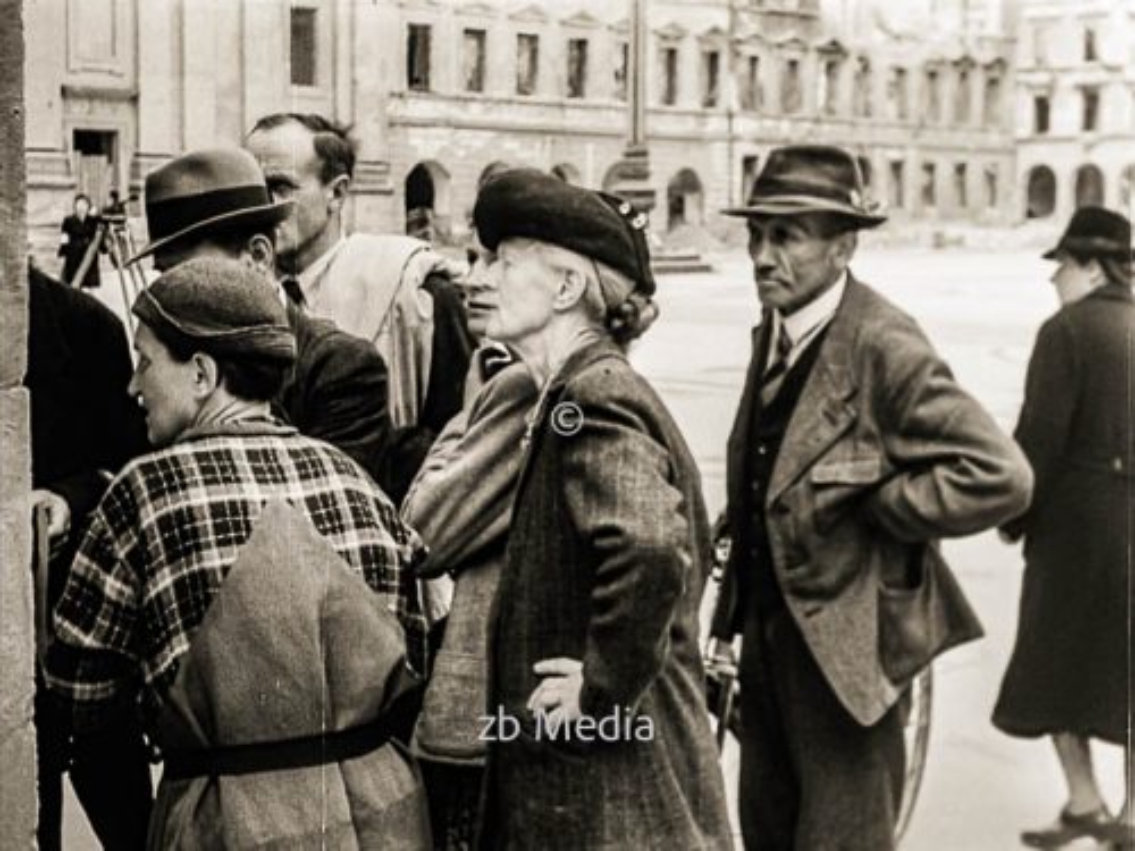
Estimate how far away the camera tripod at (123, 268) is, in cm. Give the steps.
Endpoints: (103, 215), (130, 354)
Actual size ~ 32.7 cm
Apparent size = sqrt((130 - 103)**2 + (354 - 215)**2) = 142 px
Focal length ~ 1960 px
Depth = focal length * actual size / apparent size = 1960 * 32.7 / 142 = 451.4 cm
